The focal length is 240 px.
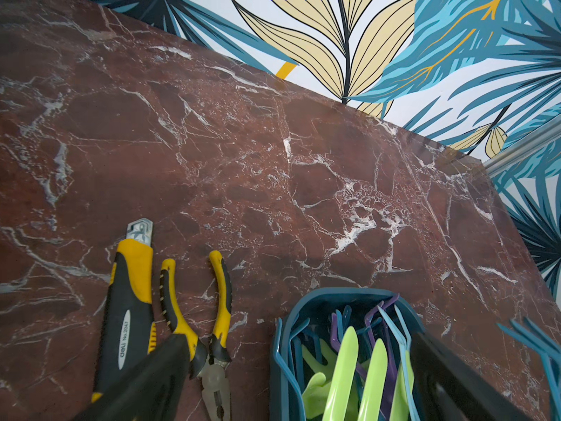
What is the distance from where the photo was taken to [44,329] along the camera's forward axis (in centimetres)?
19.2

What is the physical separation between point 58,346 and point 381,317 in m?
0.272

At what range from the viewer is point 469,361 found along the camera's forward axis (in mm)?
323

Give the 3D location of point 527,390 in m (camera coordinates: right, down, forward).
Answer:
(0.388, 0.265, 0.339)

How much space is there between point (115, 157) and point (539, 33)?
2.326 ft

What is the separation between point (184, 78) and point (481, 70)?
22.12 inches

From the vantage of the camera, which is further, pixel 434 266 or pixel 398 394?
pixel 434 266

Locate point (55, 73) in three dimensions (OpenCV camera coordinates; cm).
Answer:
(-25.3, -14.5, 28.9)

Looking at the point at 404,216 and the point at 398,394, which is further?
the point at 404,216

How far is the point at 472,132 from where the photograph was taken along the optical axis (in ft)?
1.894

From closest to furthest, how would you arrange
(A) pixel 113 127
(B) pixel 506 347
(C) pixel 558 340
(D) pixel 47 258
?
(D) pixel 47 258
(A) pixel 113 127
(B) pixel 506 347
(C) pixel 558 340

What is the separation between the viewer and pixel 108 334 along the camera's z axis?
0.187 meters

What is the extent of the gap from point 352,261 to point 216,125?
26.3 cm

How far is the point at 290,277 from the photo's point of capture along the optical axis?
280 mm

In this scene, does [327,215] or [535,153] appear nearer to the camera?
[327,215]

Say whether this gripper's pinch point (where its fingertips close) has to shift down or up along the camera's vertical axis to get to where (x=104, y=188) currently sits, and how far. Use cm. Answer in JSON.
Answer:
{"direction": "up", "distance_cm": 7.0}

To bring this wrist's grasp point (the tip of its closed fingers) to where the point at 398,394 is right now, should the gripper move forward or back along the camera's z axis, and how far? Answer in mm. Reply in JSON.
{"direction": "forward", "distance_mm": 81}

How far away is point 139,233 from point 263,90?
30.1 cm

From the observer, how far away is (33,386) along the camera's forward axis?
0.582 ft

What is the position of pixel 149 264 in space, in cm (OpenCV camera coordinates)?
(-11.7, 4.6, 22.3)

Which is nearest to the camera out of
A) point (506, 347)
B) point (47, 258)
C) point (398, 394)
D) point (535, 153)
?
point (398, 394)

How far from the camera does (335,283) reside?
29.9 centimetres

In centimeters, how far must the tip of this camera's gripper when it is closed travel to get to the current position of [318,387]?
11.5

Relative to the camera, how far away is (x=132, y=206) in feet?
0.831

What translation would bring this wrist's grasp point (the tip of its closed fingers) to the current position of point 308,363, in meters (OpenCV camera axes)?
(0.018, 0.083, 0.123)

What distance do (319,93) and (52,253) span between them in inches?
18.18

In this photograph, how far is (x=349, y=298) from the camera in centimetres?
23.0
